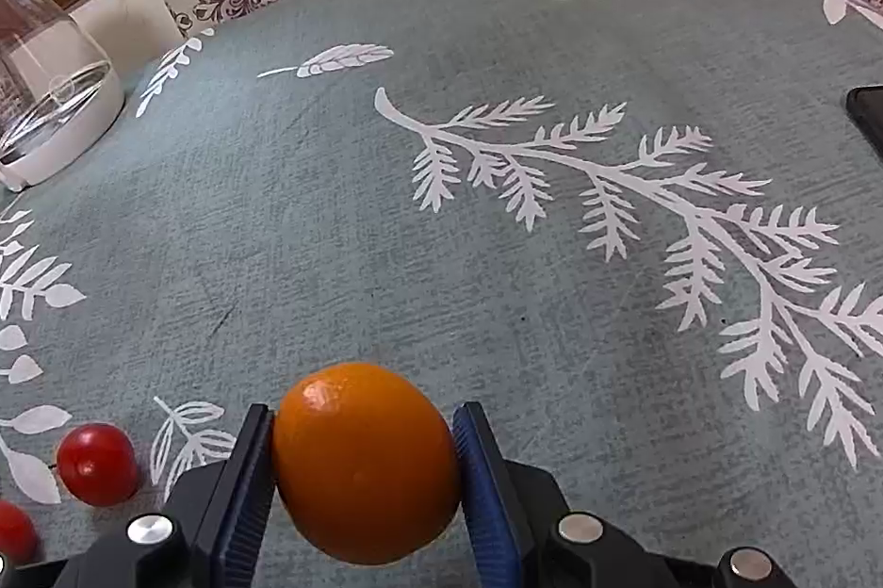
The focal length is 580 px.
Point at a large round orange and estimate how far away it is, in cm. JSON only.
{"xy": [367, 472], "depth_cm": 10.0}
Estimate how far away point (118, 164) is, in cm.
38.3
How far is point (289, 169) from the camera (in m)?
0.287
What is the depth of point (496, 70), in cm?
28.2
